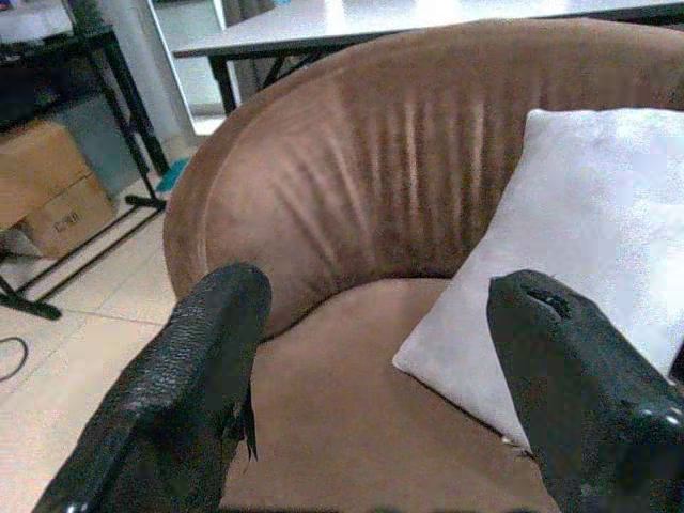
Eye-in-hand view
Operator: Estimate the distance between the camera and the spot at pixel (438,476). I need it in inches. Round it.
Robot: 18 in
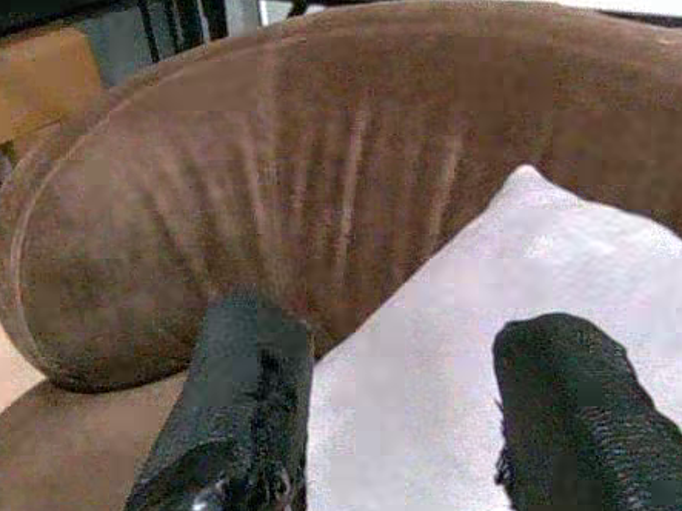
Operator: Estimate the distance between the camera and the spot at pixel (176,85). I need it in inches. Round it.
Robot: 26 in
